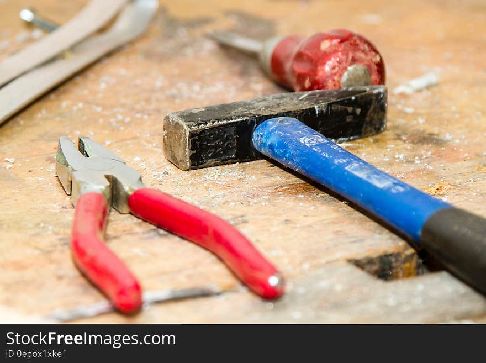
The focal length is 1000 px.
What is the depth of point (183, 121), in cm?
60.3
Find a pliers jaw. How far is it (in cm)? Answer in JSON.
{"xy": [95, 173], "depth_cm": 55.3}
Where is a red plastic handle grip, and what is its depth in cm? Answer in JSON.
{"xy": [209, 237], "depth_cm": 51.0}
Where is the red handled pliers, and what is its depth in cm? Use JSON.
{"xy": [150, 206], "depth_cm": 53.5}
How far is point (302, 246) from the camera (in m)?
0.53
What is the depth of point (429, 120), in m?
0.71
